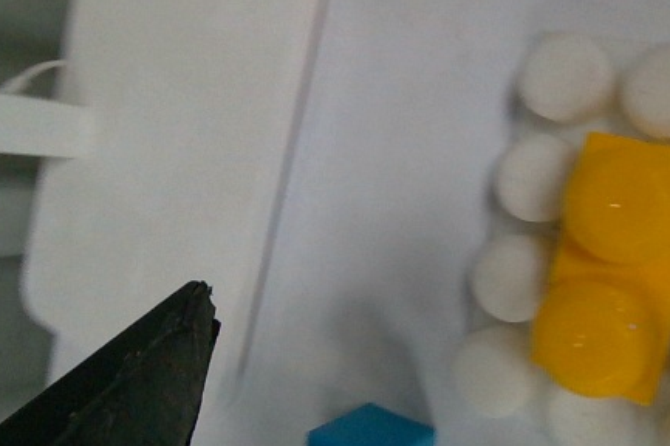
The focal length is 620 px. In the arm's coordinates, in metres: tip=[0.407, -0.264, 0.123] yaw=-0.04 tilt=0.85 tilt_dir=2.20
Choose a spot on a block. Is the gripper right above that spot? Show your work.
Block: at (618, 270)
Spot straight below the gripper: (583, 291)
Gap right in the picture ≈ 0.005 m
Gap up in the picture ≈ 0.005 m
Picture right, in the arm's axes = (cos(yaw), sin(yaw)) = (cos(-0.04), sin(-0.04)) = (0.999, -0.040)
Picture up, in the arm's axes = (-sin(yaw), cos(yaw)) = (0.040, 0.999)
Move = gap right × picture right + gap up × picture up = 0.005 × (0.999, -0.040) + 0.005 × (0.040, 0.999) = (0.005, 0.005) m
New position = tip + move = (0.407, -0.264) + (0.005, 0.005) = (0.412, -0.259) m
Distance to move = √(0.005² + 0.005²) = 0.007 m
Lined up (within 0.02 m)? 0.007 < 0.02, so yes
